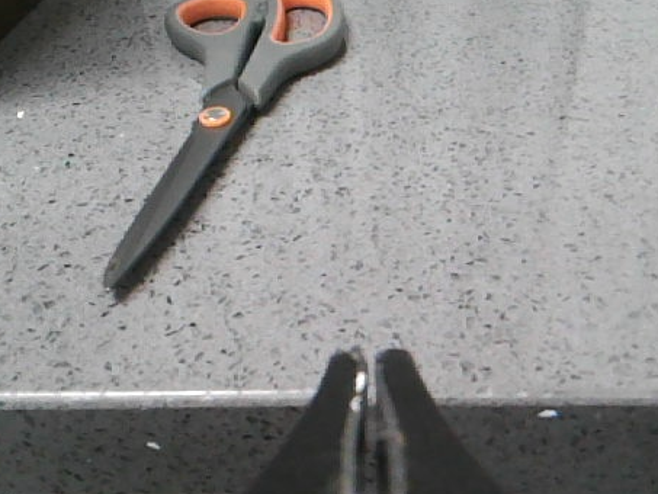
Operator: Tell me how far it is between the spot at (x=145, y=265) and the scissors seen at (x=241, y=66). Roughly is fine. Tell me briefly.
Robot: The 3D distance between the spot at (x=145, y=265) and the scissors seen at (x=241, y=66) comes to 11 centimeters.
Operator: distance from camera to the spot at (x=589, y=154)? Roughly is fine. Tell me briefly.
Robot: The camera is separated from the spot at (x=589, y=154) by 23 centimeters.
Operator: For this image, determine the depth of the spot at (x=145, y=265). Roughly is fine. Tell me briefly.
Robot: The distance from the camera to the spot at (x=145, y=265) is 20 centimeters.
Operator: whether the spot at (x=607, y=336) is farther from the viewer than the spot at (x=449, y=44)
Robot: nope
